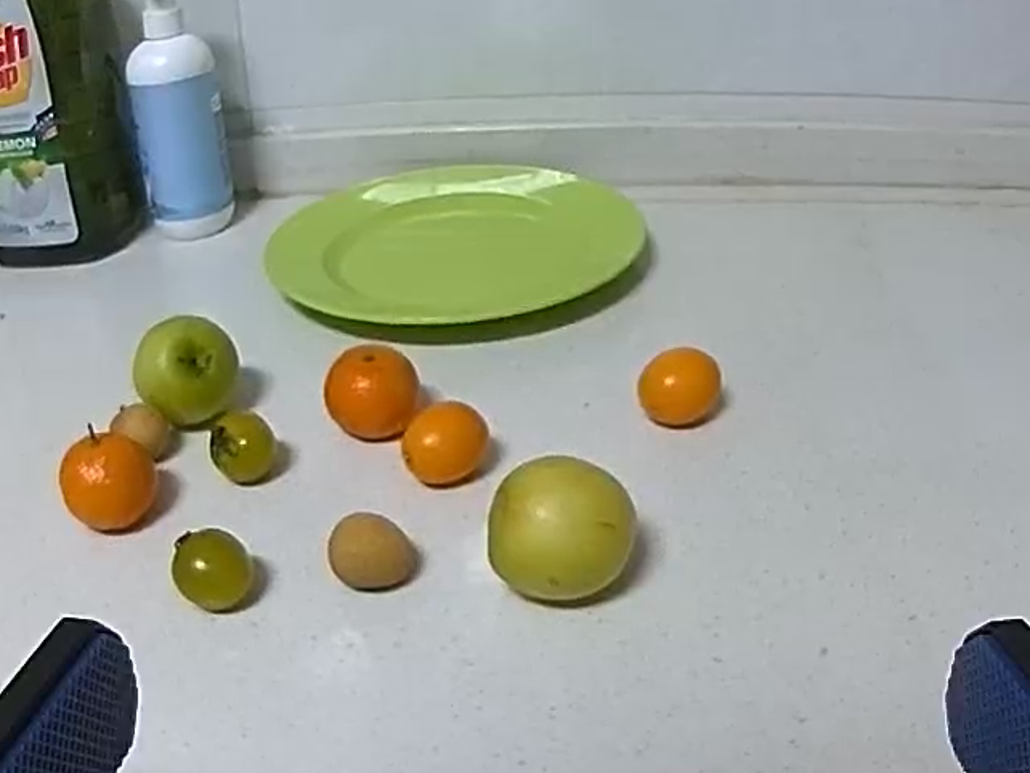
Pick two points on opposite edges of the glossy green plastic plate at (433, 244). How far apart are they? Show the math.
True size ≈ 22.1 cm
Edge pixels: (264, 254), (646, 236)
Apparent size = √((646 - 264)² + (254 - 236)²) = 382 px
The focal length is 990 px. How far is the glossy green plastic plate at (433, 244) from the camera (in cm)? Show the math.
Depth = focal length × true size / apparent size = 990 × 22.1 / 382 = 57.3 cm
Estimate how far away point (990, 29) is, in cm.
62.8
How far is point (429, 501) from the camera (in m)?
0.385
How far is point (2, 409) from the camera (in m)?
0.453
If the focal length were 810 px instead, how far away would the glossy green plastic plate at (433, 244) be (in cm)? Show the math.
Depth = focal length × true size / apparent size = 810 × 22.1 / 382 = 46.9 cm
